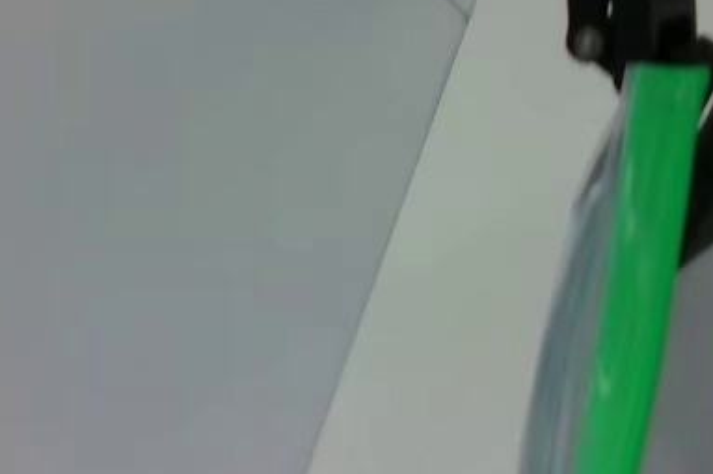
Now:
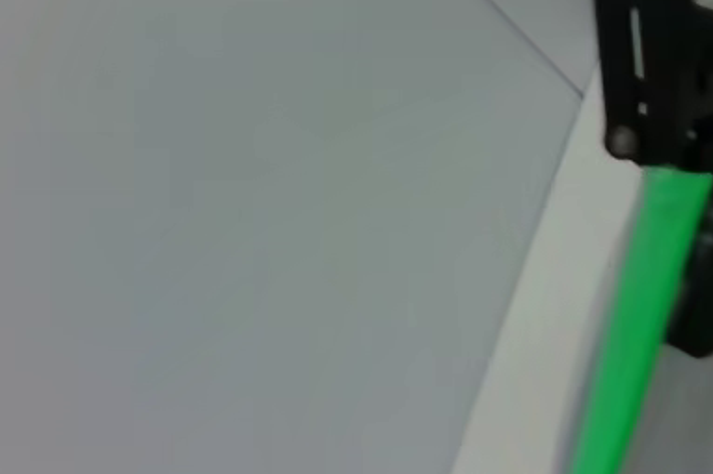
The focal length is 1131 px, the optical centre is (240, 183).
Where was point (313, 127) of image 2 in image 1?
[201, 41]
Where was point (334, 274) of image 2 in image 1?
[220, 192]
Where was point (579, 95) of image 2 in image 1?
[465, 17]
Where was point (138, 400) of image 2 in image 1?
[16, 319]
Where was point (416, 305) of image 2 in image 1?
[301, 225]
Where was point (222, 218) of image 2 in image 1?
[106, 132]
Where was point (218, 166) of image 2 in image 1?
[102, 78]
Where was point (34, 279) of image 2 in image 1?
out of view
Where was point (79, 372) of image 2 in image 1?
out of view
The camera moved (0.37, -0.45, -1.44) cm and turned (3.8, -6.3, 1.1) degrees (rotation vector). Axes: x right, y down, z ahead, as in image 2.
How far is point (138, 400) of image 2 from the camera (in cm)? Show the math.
Match in image 1: (16, 319)
Lens distortion: small
With the camera's turn undone = (16, 319) rotated by (-3.8, 6.3, -1.1) degrees = (145, 396)
Disparity in x = 145 - 138 = 7 px, too small to triangulate
Depth by eye ≈ 42.1 cm
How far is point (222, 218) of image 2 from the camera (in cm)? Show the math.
Match in image 1: (106, 132)
Lens distortion: small
With the camera's turn undone = (106, 132) rotated by (-3.8, 6.3, -1.1) degrees = (231, 209)
Disparity in x = 231 - 222 = 9 px, too small to triangulate
Depth by eye ≈ 46.3 cm
